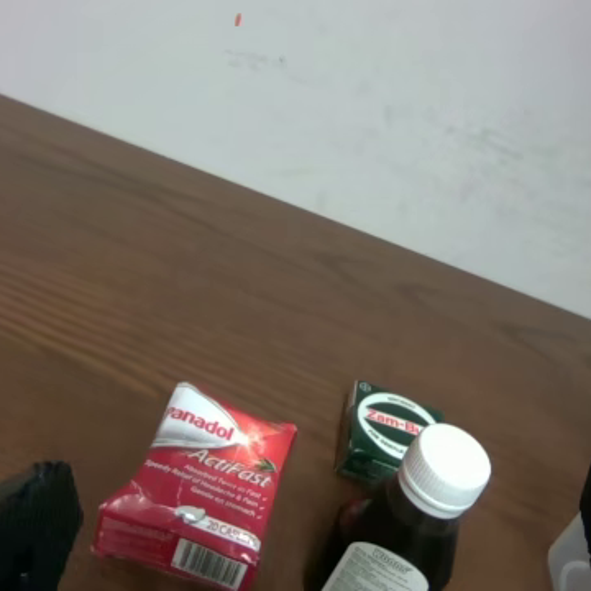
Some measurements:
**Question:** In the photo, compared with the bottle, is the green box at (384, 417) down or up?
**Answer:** Up.

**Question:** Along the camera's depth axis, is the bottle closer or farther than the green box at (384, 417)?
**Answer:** Closer.

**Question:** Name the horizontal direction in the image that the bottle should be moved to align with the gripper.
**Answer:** Left.

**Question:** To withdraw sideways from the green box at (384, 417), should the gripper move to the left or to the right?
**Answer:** Left.

